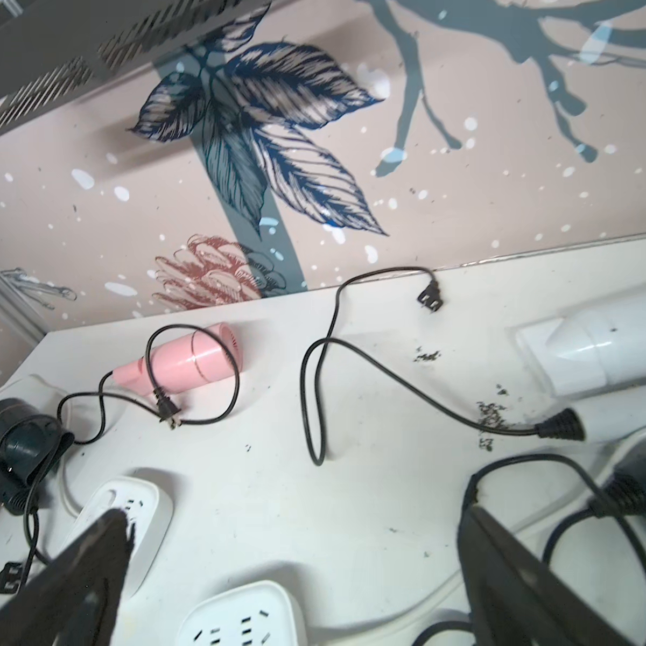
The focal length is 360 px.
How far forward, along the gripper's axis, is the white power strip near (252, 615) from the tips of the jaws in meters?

Approx. 0.085 meters

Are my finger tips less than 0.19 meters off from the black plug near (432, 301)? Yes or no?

No

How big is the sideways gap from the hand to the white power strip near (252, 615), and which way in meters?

Left 0.032 meters

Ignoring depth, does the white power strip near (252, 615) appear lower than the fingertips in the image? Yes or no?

Yes

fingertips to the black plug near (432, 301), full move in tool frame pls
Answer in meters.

Right 0.164 meters, down 0.091 meters and forward 0.342 meters

